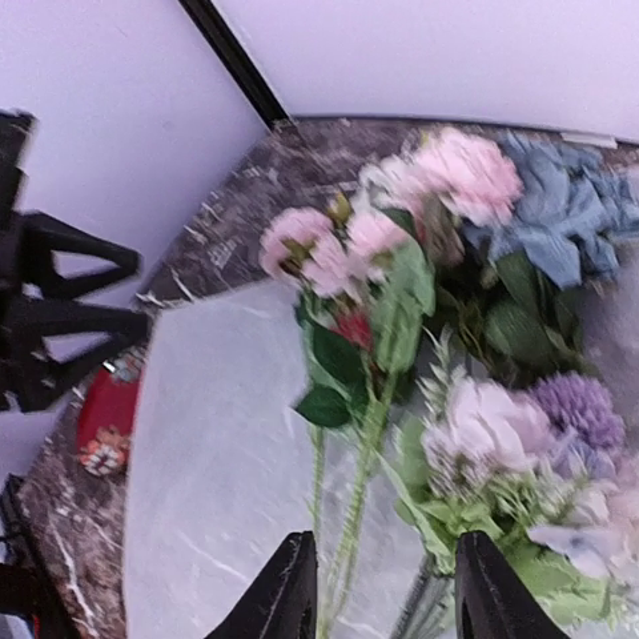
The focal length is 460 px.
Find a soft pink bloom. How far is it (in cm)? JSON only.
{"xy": [300, 225], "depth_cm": 39.8}
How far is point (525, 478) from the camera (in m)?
0.173
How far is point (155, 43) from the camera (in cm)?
51.5
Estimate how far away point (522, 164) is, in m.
0.287
